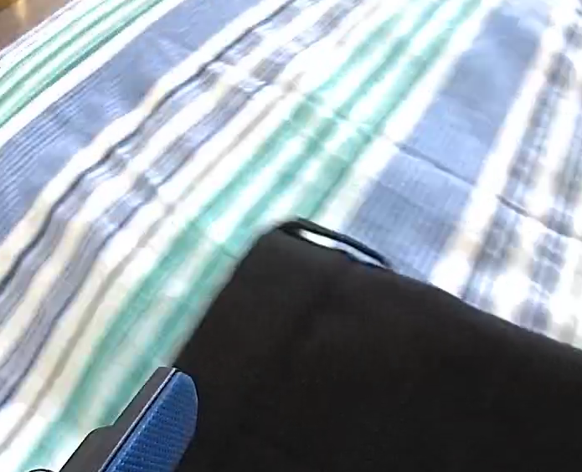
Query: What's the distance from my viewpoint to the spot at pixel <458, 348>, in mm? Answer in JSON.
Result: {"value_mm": 173}
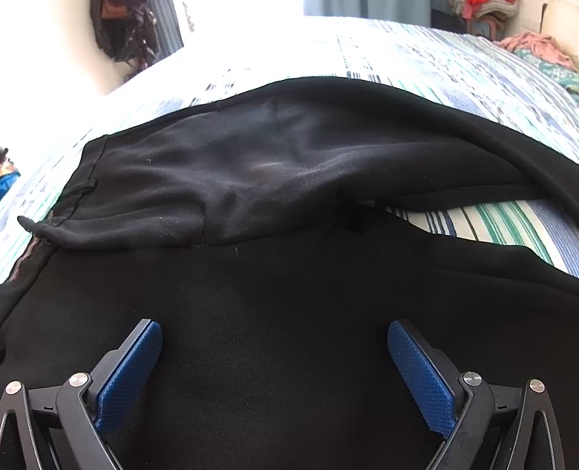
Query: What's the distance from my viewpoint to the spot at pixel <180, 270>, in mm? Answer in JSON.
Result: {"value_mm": 123}
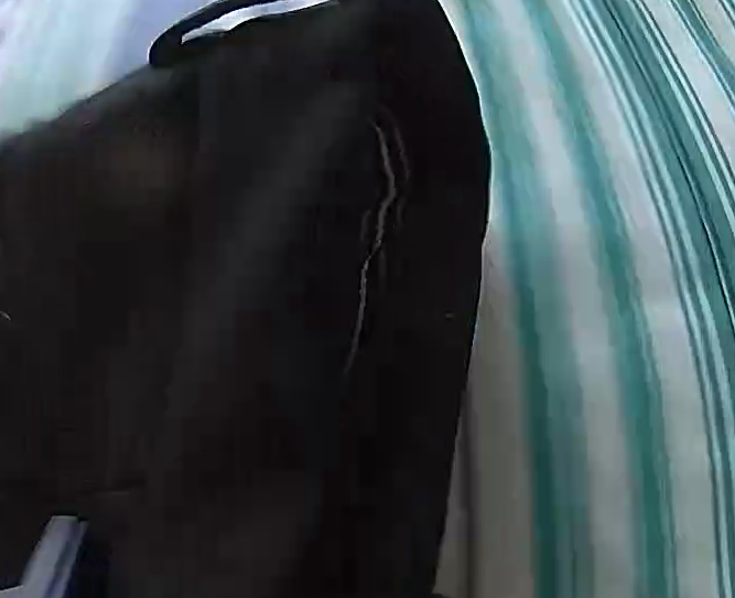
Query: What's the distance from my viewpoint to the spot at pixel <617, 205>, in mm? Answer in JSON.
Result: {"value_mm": 151}
